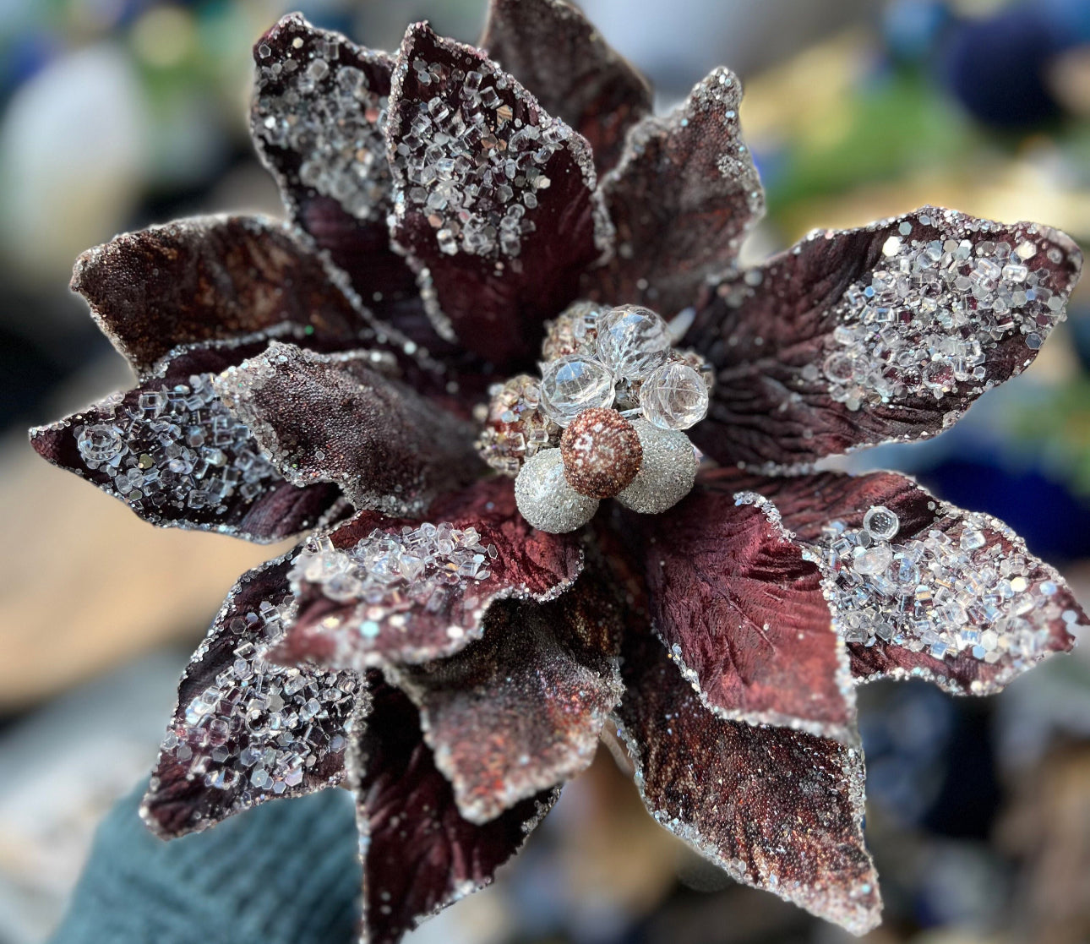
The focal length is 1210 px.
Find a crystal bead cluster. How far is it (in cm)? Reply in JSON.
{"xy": [938, 589], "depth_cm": 25.6}
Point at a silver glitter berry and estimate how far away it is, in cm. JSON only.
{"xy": [661, 470], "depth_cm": 26.6}
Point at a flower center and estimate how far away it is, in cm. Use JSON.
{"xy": [600, 417], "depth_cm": 25.4}
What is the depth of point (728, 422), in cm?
30.1
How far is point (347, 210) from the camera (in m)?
0.29
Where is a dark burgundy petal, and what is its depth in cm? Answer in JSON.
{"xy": [875, 335], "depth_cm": 26.8}
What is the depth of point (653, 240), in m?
0.30
